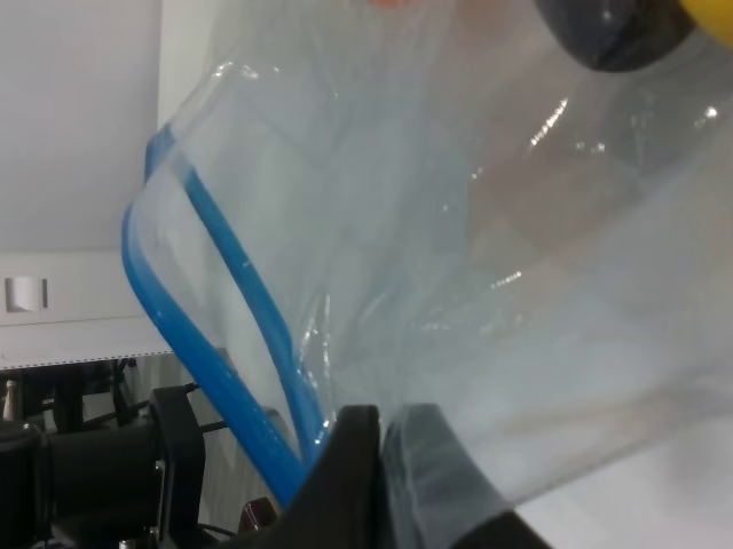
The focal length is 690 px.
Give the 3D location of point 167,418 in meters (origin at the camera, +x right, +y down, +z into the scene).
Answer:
(-0.178, 0.126, 0.630)

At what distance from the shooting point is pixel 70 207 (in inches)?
37.85

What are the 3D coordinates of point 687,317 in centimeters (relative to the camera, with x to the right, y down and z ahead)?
(11.4, 1.3, 24.5)

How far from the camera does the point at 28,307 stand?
158.6 centimetres

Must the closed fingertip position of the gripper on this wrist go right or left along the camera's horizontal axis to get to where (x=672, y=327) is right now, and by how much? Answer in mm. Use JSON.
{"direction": "right", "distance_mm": 106}

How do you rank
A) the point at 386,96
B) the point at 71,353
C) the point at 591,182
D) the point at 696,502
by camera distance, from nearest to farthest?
the point at 696,502 < the point at 591,182 < the point at 386,96 < the point at 71,353

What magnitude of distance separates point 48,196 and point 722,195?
894 mm

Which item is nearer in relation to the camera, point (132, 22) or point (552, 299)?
point (552, 299)

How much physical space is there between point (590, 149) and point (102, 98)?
752 millimetres

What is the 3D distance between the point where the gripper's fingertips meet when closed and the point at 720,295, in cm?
16.3

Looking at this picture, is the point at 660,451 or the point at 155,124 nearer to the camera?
the point at 660,451

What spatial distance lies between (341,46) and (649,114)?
0.236 m

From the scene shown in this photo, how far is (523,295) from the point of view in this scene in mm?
305

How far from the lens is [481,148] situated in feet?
1.064

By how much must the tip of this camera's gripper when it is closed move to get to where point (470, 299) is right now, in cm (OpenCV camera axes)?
(4.6, -2.1, 20.9)

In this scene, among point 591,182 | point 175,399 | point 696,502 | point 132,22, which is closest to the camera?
point 696,502

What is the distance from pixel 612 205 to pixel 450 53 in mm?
123

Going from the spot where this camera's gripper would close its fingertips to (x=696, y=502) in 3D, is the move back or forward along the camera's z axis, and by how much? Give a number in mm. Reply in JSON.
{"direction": "back", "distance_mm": 23}

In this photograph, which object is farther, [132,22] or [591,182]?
[132,22]

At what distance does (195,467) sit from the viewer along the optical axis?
0.601 m

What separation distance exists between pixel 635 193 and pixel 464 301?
0.097m

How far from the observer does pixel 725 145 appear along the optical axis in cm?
23.3

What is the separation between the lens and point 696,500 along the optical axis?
0.317 ft

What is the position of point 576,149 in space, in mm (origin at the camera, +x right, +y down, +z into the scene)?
(86, -53, 281)

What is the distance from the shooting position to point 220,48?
63.6 cm

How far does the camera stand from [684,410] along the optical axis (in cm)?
23.1

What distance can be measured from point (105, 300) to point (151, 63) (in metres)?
0.893
